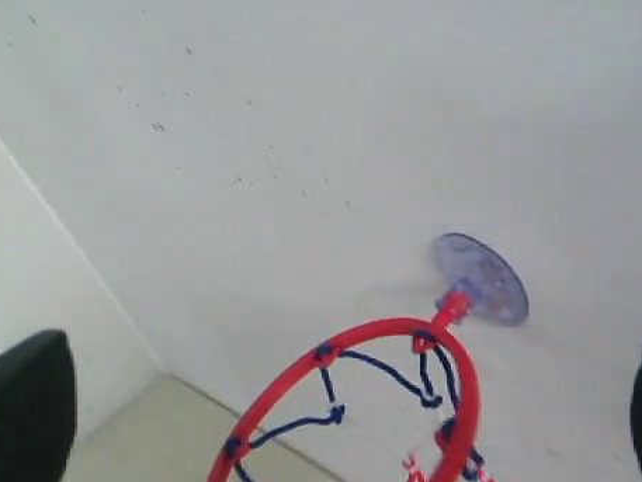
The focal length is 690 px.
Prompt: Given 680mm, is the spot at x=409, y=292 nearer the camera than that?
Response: yes

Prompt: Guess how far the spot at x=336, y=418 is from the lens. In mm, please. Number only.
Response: 474

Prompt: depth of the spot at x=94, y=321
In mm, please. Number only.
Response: 861

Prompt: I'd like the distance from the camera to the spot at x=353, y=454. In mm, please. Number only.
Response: 502

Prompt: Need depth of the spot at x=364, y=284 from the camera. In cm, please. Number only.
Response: 31.9

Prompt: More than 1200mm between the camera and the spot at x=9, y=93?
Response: no

